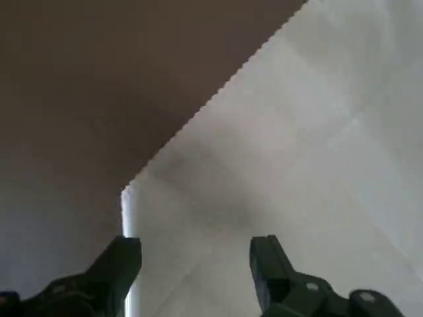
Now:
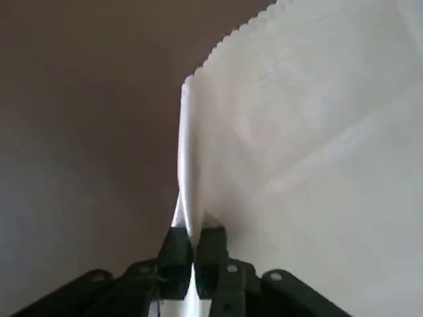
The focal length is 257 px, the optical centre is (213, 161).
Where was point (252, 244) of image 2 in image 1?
[206, 293]
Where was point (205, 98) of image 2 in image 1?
[149, 195]
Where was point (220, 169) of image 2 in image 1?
[170, 243]
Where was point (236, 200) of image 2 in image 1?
[186, 263]
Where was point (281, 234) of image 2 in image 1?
[227, 283]
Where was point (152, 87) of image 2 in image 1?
[110, 195]
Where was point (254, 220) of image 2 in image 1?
[204, 275]
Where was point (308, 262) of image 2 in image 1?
[253, 301]
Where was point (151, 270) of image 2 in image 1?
on the gripper
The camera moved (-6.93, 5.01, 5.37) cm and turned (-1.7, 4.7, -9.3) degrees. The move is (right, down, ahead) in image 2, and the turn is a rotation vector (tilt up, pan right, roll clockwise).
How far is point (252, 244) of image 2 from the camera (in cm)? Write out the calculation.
Match in image 1: (206, 293)
Lens distortion: small
Without the rotation = (206, 293) rotated by (1.7, -4.7, 9.3) degrees = (165, 280)
Parallax in x = 165 - 252 = -87 px
Pixels from centre = 165 - 213 = -48 px
Depth = (focal length * move right - pixels from centre * move ahead) / parallax = (257 * (-6.93) - (-48) * 5.37) / (-87) = (-1781.01 - (-257.76)) / (-87) = -1523.25 / (-87) = 17.5 cm
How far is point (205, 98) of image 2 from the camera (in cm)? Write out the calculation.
Match in image 1: (149, 195)
Lens distortion: small
Without the rotation = (149, 195) rotated by (1.7, -4.7, 9.3) degrees = (122, 175)
Parallax in x = 122 - 205 = -83 px
Pixels from centre = 122 - 213 = -91 px
Depth = (focal length * move right - pixels from centre * move ahead) / parallax = (257 * (-6.93) - (-91) * 5.37) / (-83) = (-1781.01 - (-488.67)) / (-83) = -1292.34 / (-83) = 15.6 cm
